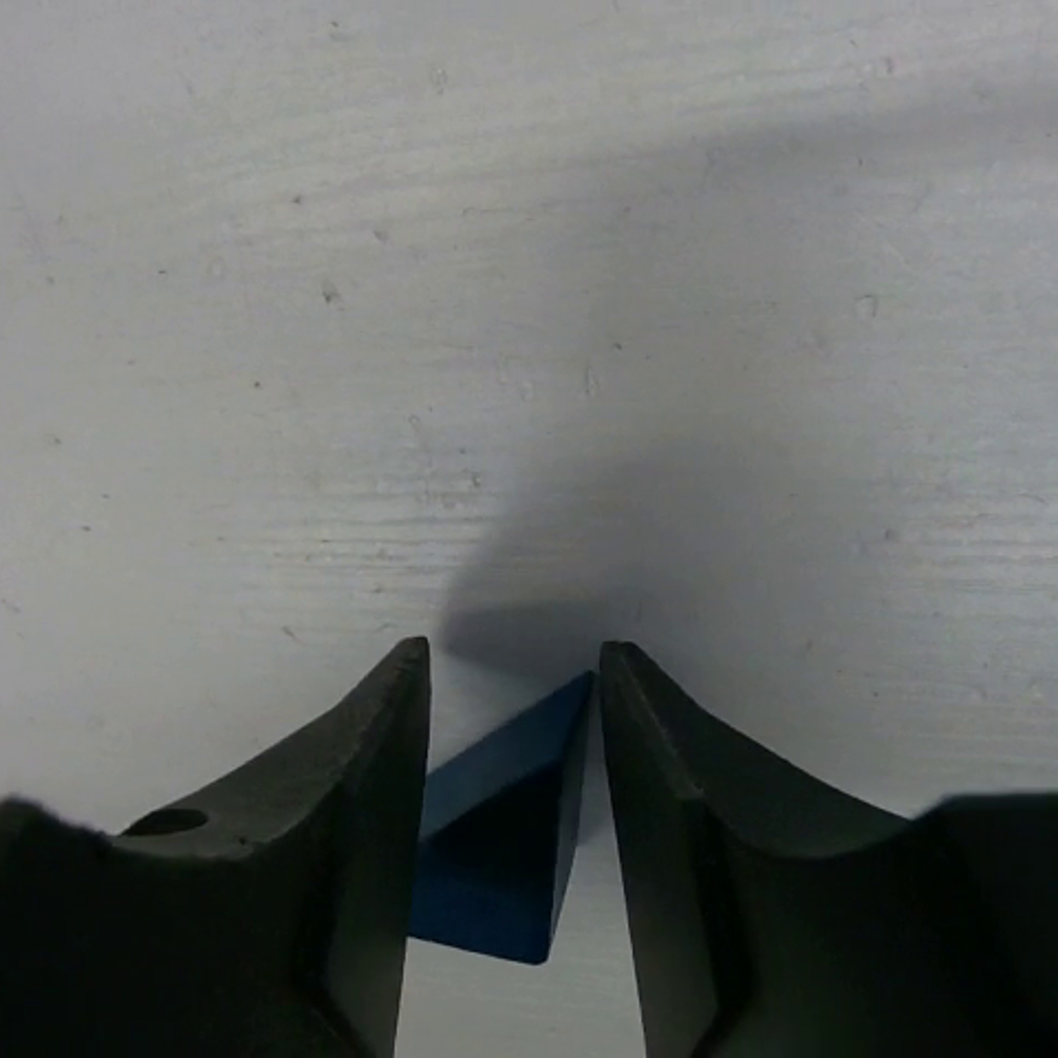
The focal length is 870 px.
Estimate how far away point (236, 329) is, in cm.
13.9
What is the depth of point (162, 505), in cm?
15.5
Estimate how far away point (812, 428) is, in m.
0.124
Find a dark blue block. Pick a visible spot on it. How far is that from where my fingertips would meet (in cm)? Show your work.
Where the fingertips would meet: pixel (527, 647), depth ≈ 14.9 cm
Dark blue block: pixel (501, 814), depth ≈ 13.6 cm
Forward = object depth - fingertip depth = 13.6 - 14.9 = -1.3 cm
Right of the fingertips ≈ -0.4 cm
Down from the fingertips ≈ 2.5 cm
Straight-line distance = √(forward² + right² + down²) = √((-1.3)² + (-0.4)² + 2.5²) = 2.8 cm
